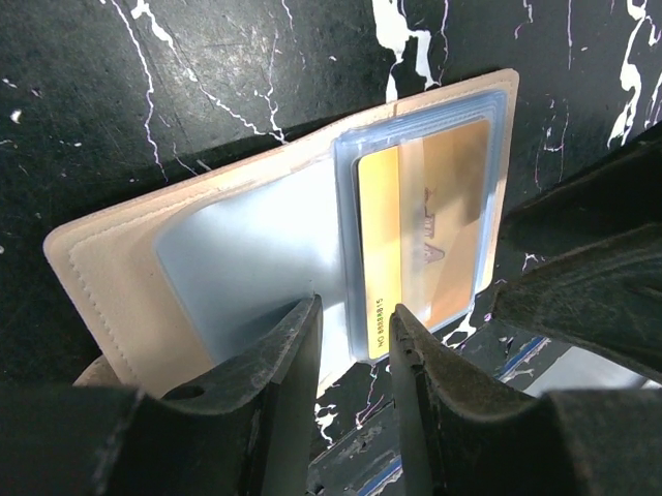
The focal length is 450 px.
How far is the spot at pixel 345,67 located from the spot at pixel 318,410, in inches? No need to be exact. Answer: I get 6 inches.
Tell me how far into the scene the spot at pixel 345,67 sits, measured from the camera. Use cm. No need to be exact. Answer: Roughly 13 centimeters.
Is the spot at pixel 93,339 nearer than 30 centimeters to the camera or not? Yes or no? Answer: yes
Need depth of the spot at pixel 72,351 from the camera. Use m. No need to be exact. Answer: It's about 0.12 meters away.
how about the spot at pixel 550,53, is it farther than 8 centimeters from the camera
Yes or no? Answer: yes
